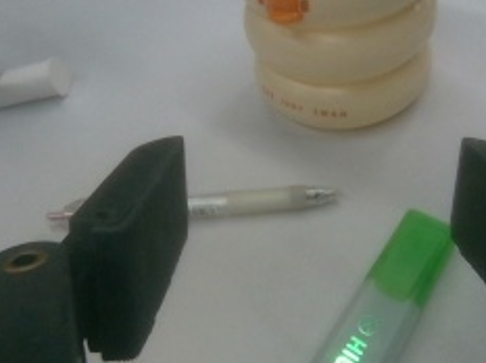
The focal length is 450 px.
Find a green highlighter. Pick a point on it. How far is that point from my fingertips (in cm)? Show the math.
Where the fingertips would meet: pixel (314, 170), depth: about 11.2 cm
Green highlighter: pixel (357, 355), depth: about 15.8 cm
Forward = object depth - fingertip depth = 15.8 - 11.2 = 4.6 cm
Right of the fingertips: about 1.9 cm
Down from the fingertips: about 6.8 cm
Straight-line distance = sqrt(forward^2 + right^2 + down^2) = sqrt(4.6^2 + 1.9^2 + 6.8^2) = 8.4 cm
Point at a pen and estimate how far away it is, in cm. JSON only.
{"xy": [245, 203], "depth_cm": 21.9}
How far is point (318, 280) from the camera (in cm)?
19.4
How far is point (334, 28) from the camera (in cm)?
20.4
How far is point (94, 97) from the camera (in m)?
0.308
